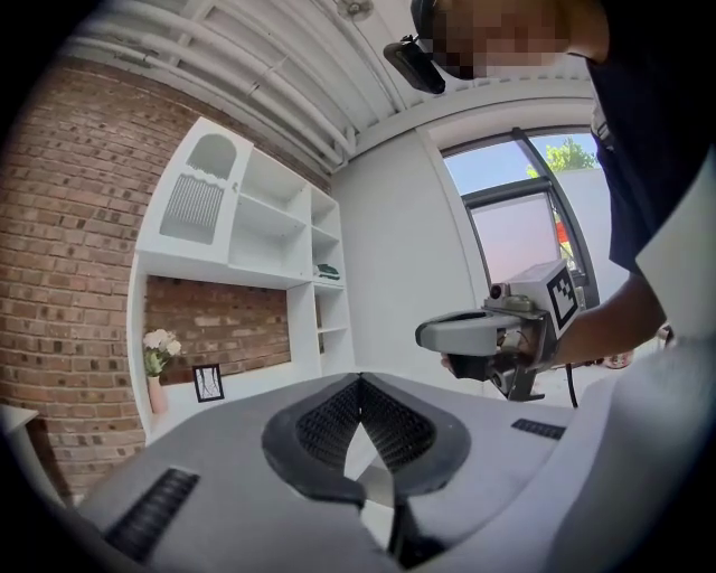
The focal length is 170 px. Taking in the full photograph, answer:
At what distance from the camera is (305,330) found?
33.43 inches

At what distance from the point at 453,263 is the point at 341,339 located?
90.3cm

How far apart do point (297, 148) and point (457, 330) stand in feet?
6.33

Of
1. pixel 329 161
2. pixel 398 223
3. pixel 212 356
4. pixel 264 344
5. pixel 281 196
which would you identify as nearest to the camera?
pixel 212 356

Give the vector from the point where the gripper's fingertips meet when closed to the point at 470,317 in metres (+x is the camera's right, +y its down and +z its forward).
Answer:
(0.121, -0.017, 0.063)

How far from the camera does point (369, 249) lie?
1387 mm

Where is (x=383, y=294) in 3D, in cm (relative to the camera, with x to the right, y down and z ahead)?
(18.5, 7.0, 127.0)

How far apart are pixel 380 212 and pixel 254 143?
121.0 cm

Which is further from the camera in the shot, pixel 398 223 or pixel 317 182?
pixel 317 182

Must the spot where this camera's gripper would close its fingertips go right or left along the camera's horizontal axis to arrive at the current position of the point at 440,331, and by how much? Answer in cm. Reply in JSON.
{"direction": "right", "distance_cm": 6.7}

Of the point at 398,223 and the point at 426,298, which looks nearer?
the point at 426,298

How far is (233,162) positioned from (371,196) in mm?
1172

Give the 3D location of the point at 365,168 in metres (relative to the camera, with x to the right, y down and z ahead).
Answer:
(0.067, -1.225, 1.552)

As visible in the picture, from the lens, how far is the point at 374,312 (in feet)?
4.22

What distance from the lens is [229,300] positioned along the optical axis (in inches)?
29.57

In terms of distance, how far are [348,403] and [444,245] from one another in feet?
3.99

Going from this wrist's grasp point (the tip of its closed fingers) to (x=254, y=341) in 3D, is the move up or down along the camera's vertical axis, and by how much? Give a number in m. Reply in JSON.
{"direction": "down", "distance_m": 0.258}

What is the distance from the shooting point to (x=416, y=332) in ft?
0.55

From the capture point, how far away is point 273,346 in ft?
3.00

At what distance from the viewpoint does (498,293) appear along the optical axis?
0.575 feet

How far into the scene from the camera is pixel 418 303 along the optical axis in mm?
1127

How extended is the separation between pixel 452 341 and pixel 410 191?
4.735 feet

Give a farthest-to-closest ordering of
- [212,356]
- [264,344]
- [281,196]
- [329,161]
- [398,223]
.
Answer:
[329,161], [398,223], [281,196], [264,344], [212,356]

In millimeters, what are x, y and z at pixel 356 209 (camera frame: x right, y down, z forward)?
(-24, -723, 1525)

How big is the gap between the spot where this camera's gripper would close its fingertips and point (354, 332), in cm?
128.6

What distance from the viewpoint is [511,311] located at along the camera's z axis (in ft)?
0.48

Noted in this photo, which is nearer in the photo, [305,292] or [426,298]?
[305,292]
